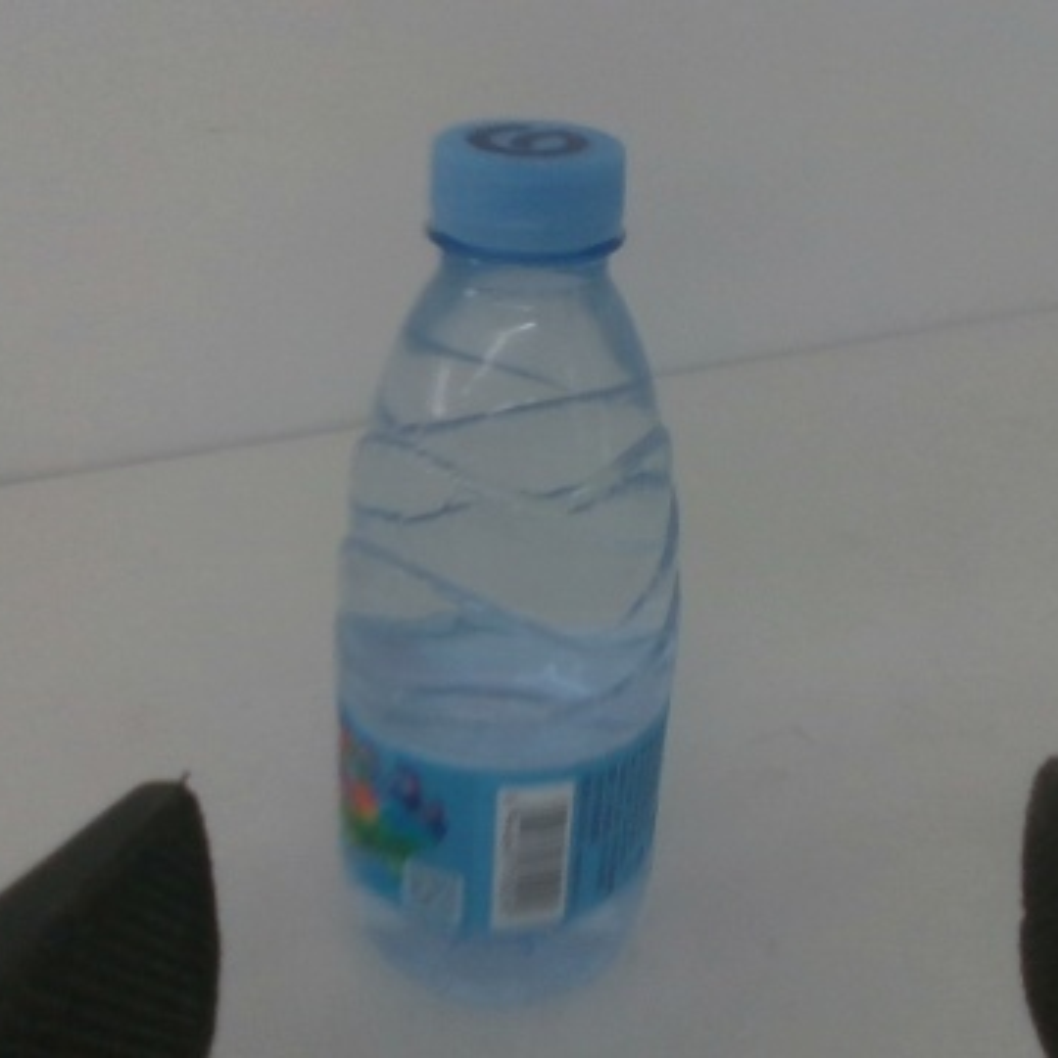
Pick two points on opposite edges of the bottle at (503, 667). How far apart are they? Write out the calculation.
Actual span: about 16.7 cm
Edge pixels: (481, 1000), (541, 123)
Apparent span = sqrt((541 - 481)^2 + (1000 - 123)^2) = 879 px
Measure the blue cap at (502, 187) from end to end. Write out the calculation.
Actual span: about 3.0 cm
Edge pixels: (434, 185), (622, 192)
Apparent span = sqrt((622 - 434)^2 + (192 - 185)^2) = 188 px
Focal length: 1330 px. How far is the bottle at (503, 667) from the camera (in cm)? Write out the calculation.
Distance = focal length * actual span / apparent span = 1330 * 16.7 / 879 = 25.3 cm
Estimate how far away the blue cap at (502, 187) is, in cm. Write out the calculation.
Distance = focal length * actual span / apparent span = 1330 * 3.0 / 188 = 21.2 cm
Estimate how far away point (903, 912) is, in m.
0.285
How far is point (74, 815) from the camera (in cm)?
30.0
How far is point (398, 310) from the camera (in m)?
0.474
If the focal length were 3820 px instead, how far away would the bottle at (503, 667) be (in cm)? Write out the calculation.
Distance = focal length * actual span / apparent span = 3820 * 16.7 / 879 = 72.6 cm
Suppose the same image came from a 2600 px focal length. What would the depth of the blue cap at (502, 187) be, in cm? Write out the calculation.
Distance = focal length * actual span / apparent span = 2600 * 3.0 / 188 = 41.5 cm
